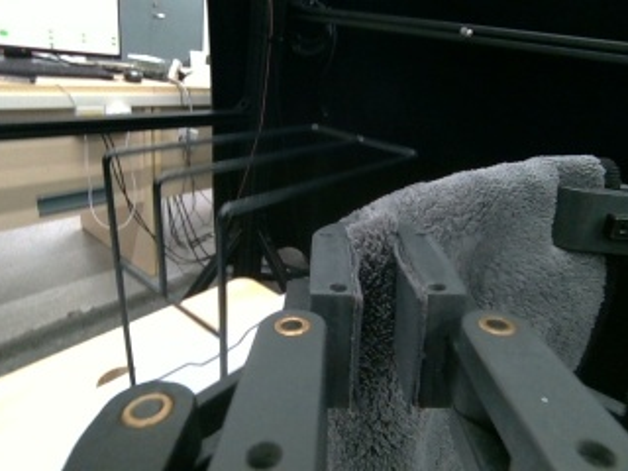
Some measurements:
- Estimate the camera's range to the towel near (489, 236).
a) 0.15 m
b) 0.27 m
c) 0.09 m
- a) 0.15 m
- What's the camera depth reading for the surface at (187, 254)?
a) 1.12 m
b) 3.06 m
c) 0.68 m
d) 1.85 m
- d) 1.85 m
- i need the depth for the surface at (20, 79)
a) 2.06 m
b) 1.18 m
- b) 1.18 m
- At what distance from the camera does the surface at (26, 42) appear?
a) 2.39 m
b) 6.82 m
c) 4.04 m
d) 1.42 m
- d) 1.42 m
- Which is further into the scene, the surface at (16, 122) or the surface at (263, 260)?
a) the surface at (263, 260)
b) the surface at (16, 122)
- a) the surface at (263, 260)
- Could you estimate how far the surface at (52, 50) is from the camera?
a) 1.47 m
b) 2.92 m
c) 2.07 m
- a) 1.47 m
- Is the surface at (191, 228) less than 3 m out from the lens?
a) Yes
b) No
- a) Yes
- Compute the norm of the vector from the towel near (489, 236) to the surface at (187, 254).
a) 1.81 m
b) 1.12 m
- a) 1.81 m
